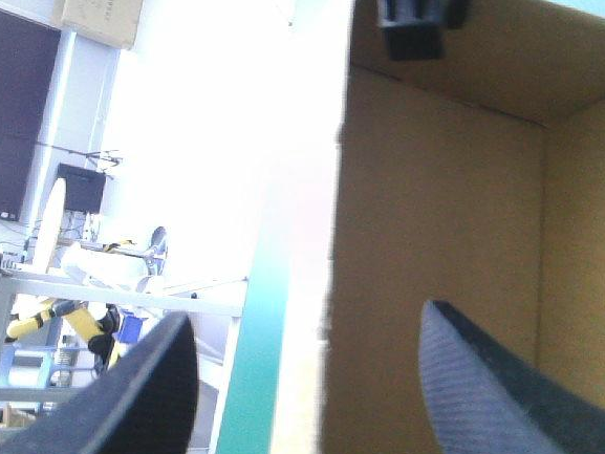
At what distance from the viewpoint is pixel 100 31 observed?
163.19 inches

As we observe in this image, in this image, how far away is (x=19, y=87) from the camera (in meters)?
4.055

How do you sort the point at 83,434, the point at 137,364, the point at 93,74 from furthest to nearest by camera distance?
the point at 93,74
the point at 137,364
the point at 83,434

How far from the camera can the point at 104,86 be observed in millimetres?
4433

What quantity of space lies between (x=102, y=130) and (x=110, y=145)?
0.457 ft

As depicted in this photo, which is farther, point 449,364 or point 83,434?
point 449,364

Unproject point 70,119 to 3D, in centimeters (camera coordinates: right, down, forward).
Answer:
(-192.6, -90.2, 430.9)

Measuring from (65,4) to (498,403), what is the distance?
15.276 ft

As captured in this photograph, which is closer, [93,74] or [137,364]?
[137,364]

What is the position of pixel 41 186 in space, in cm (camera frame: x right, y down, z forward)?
(-210.0, -33.2, 419.2)

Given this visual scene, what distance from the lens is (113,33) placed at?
420.5cm

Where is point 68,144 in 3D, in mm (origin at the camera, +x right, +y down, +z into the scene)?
(-1946, -693, 4320)

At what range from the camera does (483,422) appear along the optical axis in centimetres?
8.4

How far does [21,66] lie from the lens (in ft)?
13.269

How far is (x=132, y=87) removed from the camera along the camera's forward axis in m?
4.590

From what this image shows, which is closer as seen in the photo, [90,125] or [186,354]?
[186,354]

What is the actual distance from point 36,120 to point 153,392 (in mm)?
4653

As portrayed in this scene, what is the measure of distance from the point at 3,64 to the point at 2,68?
1.32 inches

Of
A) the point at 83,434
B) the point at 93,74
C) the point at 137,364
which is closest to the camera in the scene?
the point at 83,434

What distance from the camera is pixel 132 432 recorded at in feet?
0.268

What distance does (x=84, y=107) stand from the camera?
14.293ft

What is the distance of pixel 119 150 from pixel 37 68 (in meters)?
0.878

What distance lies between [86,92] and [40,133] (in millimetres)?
508
